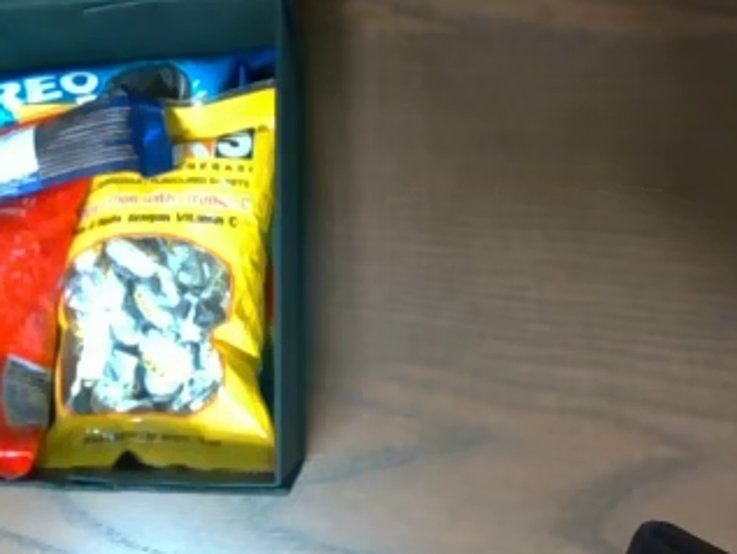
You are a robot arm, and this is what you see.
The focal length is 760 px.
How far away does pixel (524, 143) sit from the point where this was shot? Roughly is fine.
About 36 centimeters.

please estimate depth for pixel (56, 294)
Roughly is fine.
About 29 centimeters.

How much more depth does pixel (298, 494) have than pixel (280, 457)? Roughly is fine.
About 7 centimeters.

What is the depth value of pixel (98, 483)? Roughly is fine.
About 26 centimeters.

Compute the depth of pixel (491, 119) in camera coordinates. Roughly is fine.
About 36 centimeters.

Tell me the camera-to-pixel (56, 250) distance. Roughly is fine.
About 29 centimeters.

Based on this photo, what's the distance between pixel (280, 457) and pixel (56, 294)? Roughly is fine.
About 11 centimeters.

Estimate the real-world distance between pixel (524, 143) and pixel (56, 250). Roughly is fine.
About 21 centimeters.

